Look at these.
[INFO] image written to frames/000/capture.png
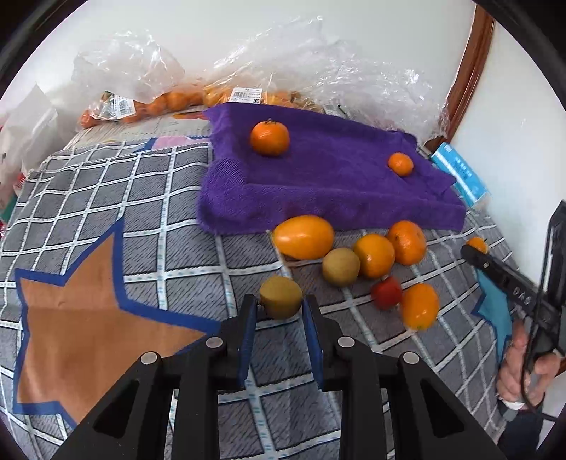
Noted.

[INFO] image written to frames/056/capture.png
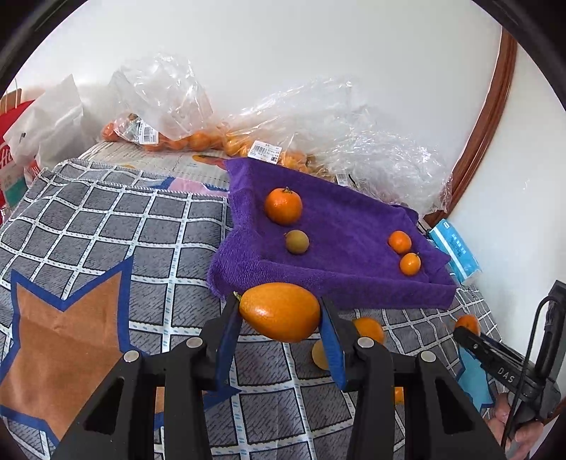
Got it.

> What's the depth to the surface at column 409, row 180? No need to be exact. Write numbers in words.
thirty-eight centimetres
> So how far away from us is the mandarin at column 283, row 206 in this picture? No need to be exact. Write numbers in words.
twenty-three centimetres
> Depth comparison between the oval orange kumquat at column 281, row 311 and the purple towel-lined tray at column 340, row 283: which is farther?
the purple towel-lined tray
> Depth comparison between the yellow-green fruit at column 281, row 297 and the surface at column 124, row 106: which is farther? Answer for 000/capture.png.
the surface at column 124, row 106
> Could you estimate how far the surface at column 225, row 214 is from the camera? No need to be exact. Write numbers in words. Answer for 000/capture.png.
fourteen centimetres
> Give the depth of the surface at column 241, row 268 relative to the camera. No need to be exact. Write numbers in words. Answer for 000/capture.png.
fourteen centimetres
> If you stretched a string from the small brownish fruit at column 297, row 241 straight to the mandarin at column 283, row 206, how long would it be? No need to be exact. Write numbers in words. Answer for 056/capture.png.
five centimetres
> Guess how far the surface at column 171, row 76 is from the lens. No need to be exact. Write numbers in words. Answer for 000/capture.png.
twenty-four centimetres
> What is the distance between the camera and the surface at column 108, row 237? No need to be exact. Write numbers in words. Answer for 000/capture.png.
thirteen centimetres
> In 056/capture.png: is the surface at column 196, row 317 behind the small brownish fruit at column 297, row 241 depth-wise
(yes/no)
no
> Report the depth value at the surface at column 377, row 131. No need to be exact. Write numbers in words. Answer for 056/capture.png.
thirty-five centimetres
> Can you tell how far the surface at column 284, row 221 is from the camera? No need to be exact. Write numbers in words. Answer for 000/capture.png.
fifteen centimetres
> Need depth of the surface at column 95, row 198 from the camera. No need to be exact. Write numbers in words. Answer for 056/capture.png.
seventeen centimetres
